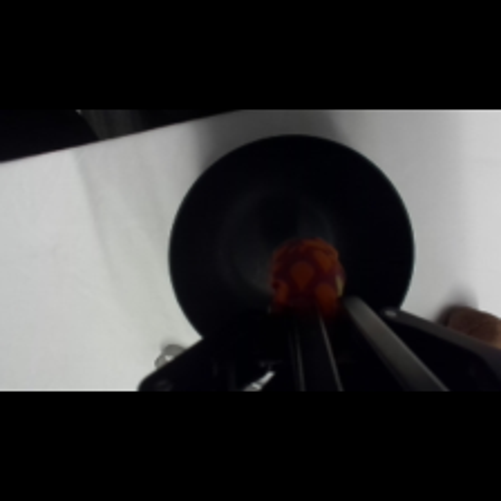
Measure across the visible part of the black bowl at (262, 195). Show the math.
Real size ~ 16.8 cm
Edge pixels: (171, 247), (406, 212)
Size in pixels = sqrt((406 - 171)**2 + (247 - 212)**2) = 238 px
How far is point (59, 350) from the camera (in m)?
0.274
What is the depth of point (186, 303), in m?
0.201
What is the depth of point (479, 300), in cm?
26.1
